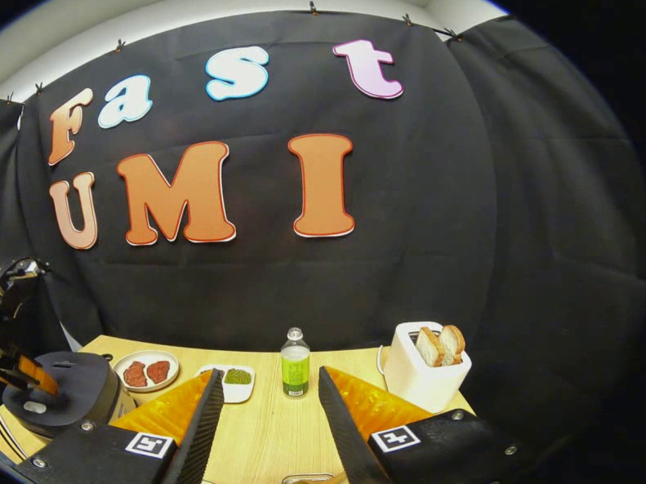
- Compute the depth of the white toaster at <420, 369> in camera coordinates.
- The white toaster at <420, 369> sits about 39.4 cm away.
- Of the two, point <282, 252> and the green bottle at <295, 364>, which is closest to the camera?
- That would be the green bottle at <295, 364>.
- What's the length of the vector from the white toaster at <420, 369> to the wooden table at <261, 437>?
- Close to 33.4 cm.
